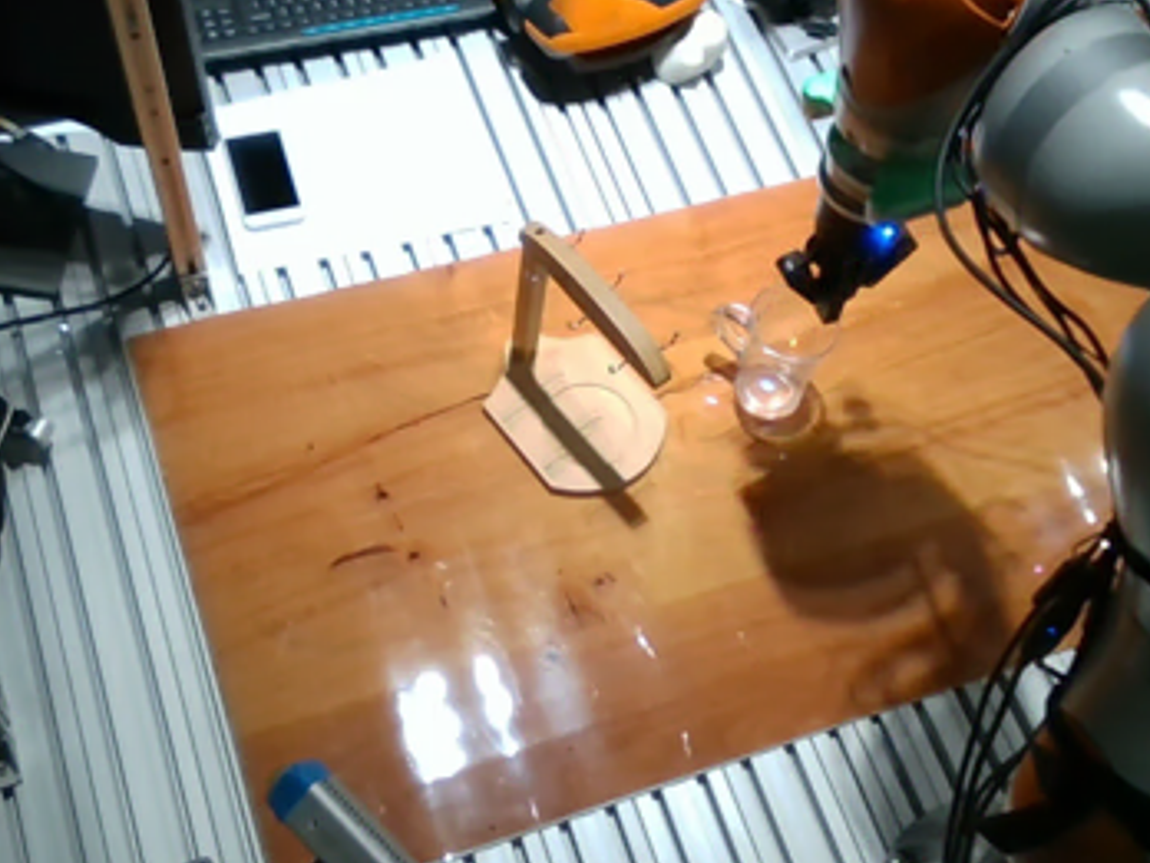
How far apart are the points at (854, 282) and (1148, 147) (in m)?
0.478
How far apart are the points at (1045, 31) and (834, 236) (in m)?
0.343
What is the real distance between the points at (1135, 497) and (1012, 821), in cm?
28.7
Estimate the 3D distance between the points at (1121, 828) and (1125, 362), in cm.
32.5
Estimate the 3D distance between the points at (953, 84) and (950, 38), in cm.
4.8
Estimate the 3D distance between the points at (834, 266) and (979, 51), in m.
0.292
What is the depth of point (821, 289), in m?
1.306
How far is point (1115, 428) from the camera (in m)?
0.787
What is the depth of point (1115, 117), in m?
0.846
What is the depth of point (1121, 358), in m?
0.775
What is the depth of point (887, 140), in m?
1.101
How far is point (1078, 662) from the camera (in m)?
0.965
